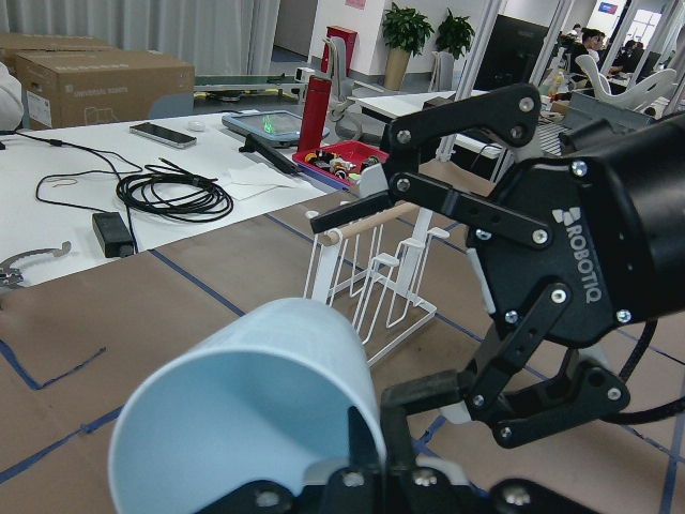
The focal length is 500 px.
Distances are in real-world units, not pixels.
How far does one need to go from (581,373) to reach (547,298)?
3.6 cm

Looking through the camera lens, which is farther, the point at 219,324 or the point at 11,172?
the point at 11,172

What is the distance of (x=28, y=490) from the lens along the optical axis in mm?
407

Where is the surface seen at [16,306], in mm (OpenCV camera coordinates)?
(-384, 56, 579)

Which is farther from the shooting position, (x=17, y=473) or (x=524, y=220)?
(x=17, y=473)

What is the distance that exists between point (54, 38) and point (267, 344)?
363.3 centimetres

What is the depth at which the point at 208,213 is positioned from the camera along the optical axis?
3.355 ft

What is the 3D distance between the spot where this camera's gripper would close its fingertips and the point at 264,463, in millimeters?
56

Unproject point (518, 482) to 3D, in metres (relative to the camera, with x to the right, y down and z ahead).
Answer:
(0.038, 0.049, 0.109)

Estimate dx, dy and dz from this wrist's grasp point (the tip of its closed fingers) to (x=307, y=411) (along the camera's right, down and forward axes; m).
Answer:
(-0.028, 0.006, 0.045)

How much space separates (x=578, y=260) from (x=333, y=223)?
0.096 metres

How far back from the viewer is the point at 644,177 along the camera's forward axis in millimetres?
167

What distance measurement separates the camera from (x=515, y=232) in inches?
7.24

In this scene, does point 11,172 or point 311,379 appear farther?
point 11,172

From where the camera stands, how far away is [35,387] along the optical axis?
1.617ft

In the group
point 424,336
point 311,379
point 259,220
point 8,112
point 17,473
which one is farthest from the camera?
point 8,112

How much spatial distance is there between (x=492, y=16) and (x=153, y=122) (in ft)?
3.087

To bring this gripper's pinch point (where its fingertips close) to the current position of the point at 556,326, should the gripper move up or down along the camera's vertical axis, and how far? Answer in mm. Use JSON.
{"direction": "up", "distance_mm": 31}

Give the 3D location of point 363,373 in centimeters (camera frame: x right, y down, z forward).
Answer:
(0.6, 3.8, 16.6)

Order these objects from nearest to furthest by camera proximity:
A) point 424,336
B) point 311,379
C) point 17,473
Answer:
point 311,379 < point 17,473 < point 424,336

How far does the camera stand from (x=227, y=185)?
3.784 ft

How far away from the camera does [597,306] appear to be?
18.9 cm

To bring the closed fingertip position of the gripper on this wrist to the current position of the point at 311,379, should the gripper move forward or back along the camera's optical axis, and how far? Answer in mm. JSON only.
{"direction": "forward", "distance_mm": 44}

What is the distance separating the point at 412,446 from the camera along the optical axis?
0.132 meters

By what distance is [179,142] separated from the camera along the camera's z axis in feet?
4.216

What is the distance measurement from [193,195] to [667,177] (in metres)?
1.005

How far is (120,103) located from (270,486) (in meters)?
3.128
